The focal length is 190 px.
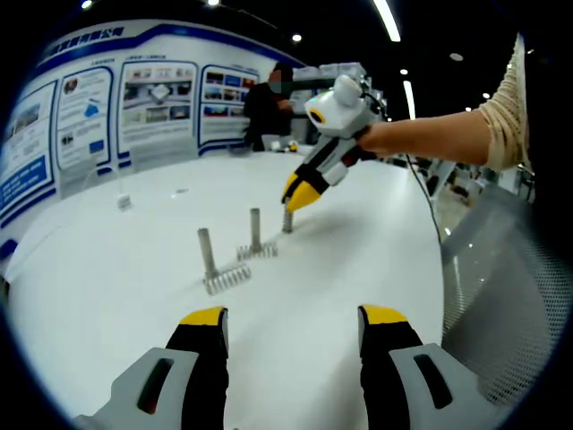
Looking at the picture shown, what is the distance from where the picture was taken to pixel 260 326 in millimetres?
148

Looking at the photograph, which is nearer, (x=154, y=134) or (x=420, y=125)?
(x=420, y=125)

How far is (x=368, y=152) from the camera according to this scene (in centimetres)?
27.0

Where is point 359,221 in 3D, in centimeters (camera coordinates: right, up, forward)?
(13.7, -0.3, 35.6)

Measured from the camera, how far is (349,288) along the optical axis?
0.643 feet

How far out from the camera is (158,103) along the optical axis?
1.383m

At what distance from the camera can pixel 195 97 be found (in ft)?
5.571

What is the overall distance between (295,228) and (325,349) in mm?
210

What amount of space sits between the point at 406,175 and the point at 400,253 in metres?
1.030

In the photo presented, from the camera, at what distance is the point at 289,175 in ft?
2.209

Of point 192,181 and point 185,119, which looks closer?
point 192,181

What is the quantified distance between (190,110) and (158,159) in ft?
4.421

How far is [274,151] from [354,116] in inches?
48.77

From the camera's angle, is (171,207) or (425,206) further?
(425,206)

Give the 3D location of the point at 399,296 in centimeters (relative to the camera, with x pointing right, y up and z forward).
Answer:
(12.7, -8.9, 18.0)

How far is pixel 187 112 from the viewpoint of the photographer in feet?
5.639

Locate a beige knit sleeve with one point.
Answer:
[500,116]

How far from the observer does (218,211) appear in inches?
14.00
